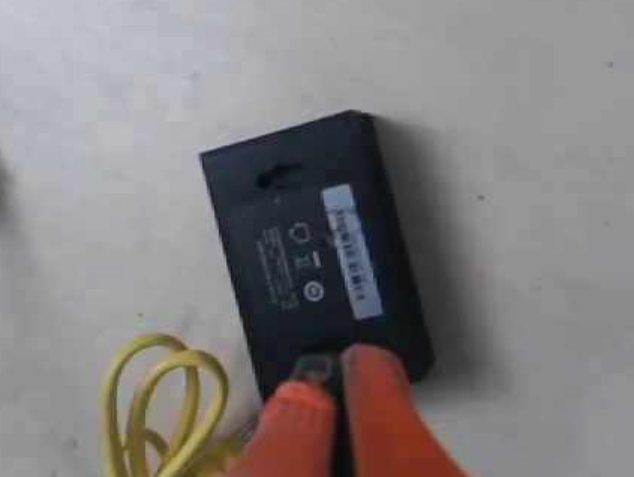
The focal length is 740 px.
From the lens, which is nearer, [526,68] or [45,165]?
[526,68]

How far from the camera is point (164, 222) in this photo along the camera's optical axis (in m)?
0.26

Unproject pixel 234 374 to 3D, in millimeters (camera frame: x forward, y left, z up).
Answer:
(260, 28, -47)

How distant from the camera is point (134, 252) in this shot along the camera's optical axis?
26.9 cm

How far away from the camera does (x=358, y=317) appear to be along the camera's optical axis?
217mm

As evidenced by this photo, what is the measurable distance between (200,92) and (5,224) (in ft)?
0.31

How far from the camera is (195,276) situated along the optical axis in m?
0.26

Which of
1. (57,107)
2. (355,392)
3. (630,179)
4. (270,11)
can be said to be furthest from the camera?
(57,107)

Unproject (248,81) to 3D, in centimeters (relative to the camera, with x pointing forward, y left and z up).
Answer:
(24.8, 2.3, 5.3)

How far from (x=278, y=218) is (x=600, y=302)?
0.10m

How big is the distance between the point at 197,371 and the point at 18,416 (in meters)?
0.09

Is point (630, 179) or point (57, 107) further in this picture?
point (57, 107)

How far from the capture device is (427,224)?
23.2 centimetres

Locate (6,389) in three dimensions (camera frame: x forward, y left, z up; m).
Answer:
(0.294, 0.119, -0.058)

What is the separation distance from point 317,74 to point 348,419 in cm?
16.3

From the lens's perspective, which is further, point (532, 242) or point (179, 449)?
point (179, 449)

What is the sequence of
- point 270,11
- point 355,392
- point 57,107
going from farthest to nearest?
point 57,107 → point 270,11 → point 355,392

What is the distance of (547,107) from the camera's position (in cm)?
21.7

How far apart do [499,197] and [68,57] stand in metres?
0.16

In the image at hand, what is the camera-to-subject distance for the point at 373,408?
9.6cm

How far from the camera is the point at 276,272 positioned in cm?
22.5

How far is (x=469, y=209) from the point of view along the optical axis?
227mm

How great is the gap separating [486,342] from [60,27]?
185mm
